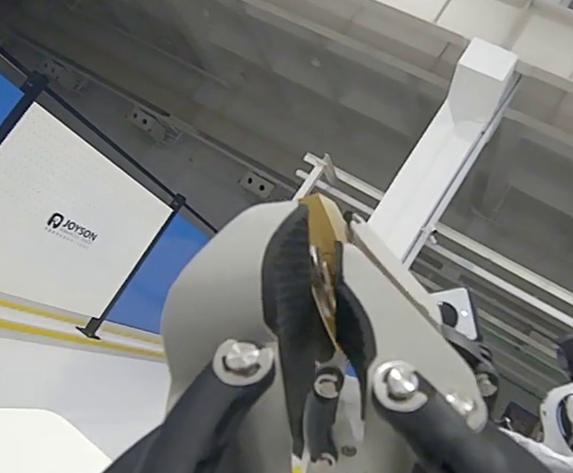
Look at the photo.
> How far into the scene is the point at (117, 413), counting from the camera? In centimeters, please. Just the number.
262.0
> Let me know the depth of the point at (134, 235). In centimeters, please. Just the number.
349.3
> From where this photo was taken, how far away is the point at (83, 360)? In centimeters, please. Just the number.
302.8
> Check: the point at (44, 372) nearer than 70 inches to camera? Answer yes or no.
No
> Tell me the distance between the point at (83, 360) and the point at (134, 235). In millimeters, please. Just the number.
869
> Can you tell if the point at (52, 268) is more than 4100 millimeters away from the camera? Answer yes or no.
No
